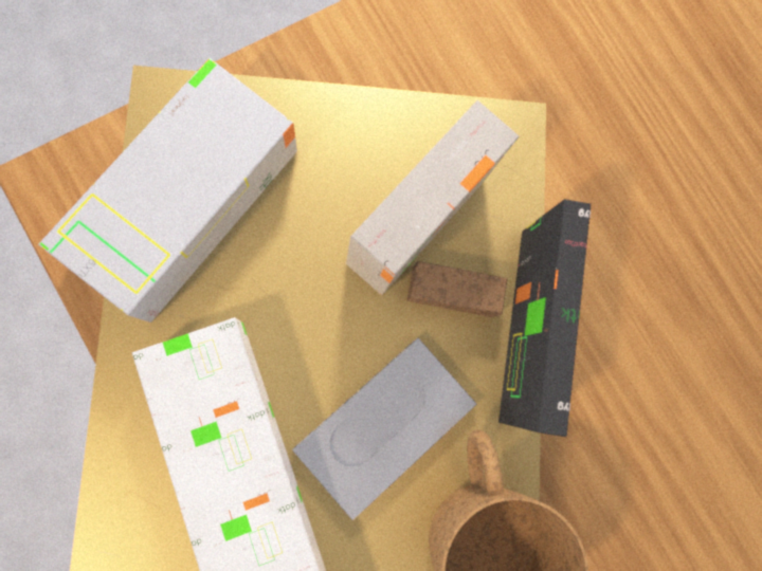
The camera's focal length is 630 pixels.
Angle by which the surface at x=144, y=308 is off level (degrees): 90
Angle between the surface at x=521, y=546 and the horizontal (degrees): 0
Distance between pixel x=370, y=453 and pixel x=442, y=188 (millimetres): 186
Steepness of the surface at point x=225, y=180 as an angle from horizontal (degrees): 0
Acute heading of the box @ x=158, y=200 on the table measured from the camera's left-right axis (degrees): 52
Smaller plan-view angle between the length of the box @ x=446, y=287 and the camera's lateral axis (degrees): 10
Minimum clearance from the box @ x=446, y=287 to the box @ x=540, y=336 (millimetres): 13
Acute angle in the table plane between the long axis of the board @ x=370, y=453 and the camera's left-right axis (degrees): 42
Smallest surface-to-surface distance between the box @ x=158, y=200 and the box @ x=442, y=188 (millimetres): 80
